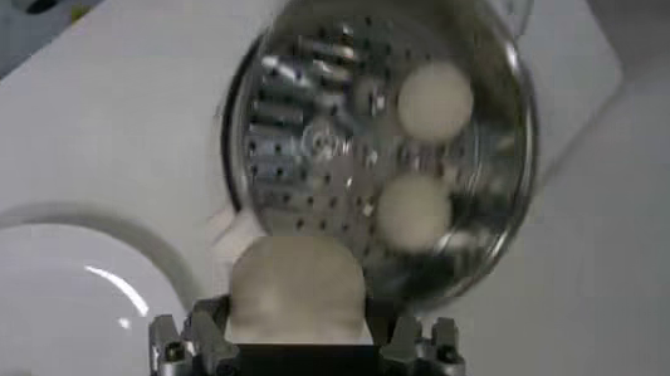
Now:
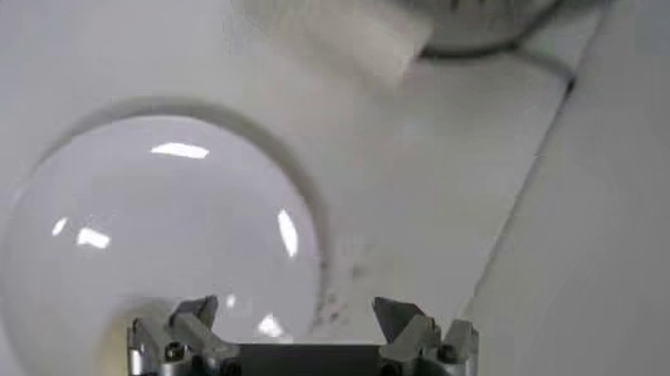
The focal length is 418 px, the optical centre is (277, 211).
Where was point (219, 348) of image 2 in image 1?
on the gripper
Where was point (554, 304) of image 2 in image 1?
out of view
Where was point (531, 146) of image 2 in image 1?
hidden
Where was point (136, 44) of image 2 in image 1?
[102, 157]
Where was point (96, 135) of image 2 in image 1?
[37, 226]
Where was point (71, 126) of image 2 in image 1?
[18, 208]
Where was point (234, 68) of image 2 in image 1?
[180, 200]
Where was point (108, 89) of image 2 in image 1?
[64, 187]
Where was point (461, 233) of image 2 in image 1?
out of view
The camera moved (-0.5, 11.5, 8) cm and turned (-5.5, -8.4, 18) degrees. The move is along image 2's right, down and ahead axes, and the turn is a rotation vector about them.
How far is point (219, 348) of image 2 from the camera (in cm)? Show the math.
Same point in image 1: it moves with the camera, so can't triangulate
Depth ≈ 15.1 cm
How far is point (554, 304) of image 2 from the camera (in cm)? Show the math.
Same point in image 1: out of view, so can't triangulate
Depth ≈ 41.0 cm
